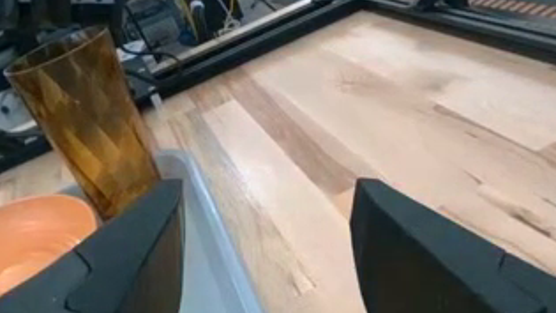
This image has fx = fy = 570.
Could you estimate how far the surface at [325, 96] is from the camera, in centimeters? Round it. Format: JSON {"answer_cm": 60}
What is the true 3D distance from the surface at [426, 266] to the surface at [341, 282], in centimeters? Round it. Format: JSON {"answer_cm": 29}
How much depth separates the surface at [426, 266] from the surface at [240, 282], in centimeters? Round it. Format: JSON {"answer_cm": 29}
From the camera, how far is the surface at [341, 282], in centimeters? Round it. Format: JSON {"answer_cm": 36}
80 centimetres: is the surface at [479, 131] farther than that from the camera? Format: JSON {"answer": false}
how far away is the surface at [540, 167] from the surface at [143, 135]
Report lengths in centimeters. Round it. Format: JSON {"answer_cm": 31}
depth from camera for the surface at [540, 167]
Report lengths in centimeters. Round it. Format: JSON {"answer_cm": 39}
